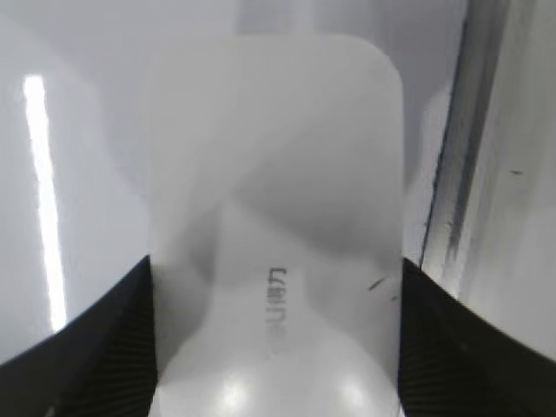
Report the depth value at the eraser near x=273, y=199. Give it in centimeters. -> It's roughly 10.1 cm from the lens.
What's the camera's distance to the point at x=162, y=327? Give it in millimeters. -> Roughly 105 mm from the viewpoint.
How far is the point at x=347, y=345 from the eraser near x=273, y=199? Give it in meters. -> Around 0.041 m.
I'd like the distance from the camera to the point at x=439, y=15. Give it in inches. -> Close to 6.2 in.
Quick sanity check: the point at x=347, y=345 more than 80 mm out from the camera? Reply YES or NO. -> YES
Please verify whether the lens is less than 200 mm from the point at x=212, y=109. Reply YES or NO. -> YES
